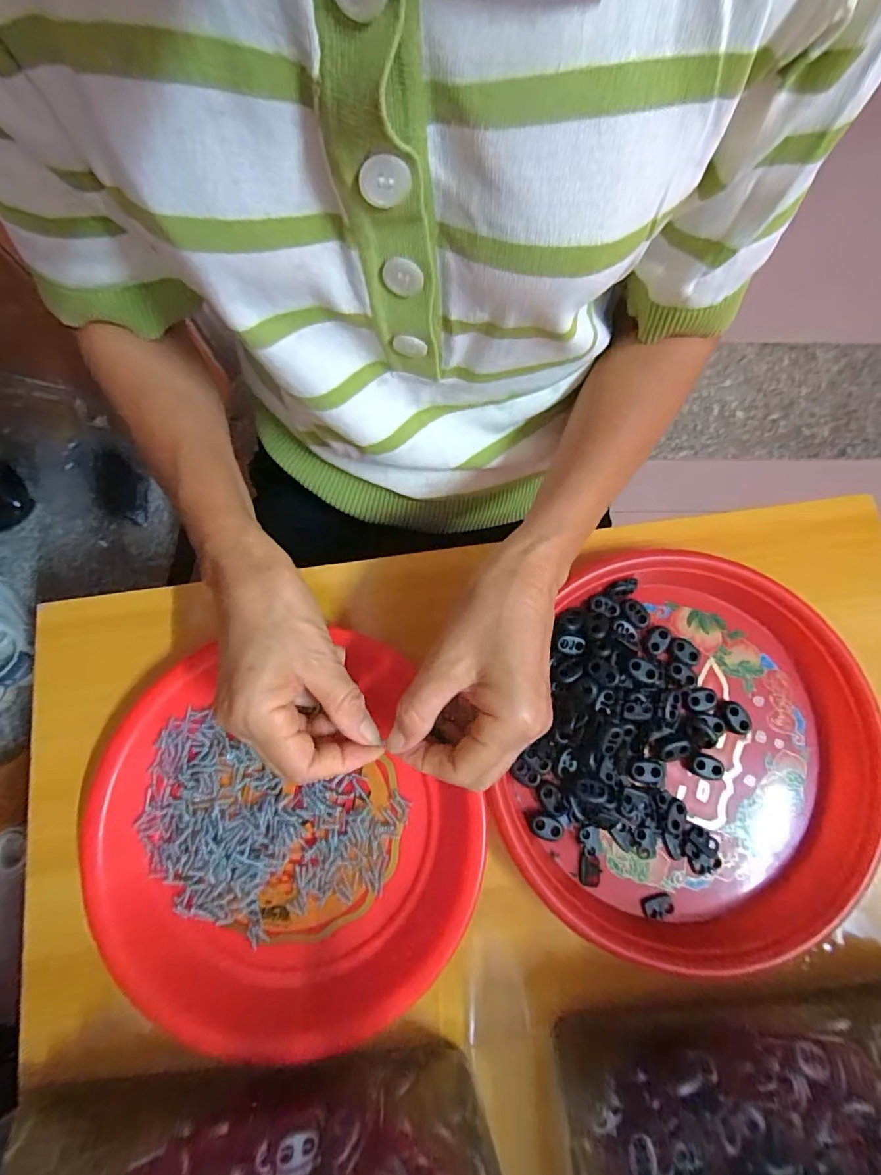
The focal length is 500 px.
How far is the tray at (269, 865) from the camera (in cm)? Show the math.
Edges: (92, 771), (443, 967)
Physical size: about 24.5 cm
Size in pixels = sqrt((443 - 92)^2 + (967 - 771)^2) = 402 px
Distance = focal length * physical size / size in pixels = 500 * 24.5 / 402 = 30.5 cm
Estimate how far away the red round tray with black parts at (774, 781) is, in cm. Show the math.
Edges: (684, 551), (684, 976)
Physical size: about 26.9 cm
Size in pixels = 976 - 551 = 425 px
Distance = focal length * physical size / size in pixels = 500 * 26.9 / 425 = 31.6 cm
